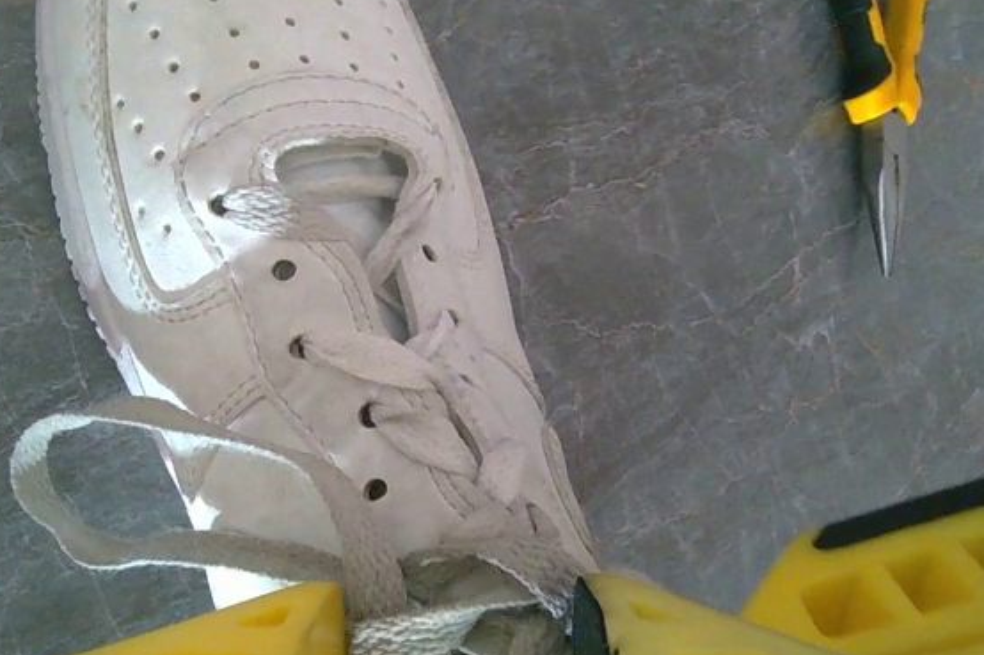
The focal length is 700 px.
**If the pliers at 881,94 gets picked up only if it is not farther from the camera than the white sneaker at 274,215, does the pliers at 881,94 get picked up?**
no

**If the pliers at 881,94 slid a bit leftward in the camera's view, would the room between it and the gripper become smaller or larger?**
smaller

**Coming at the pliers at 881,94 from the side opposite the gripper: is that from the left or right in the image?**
right

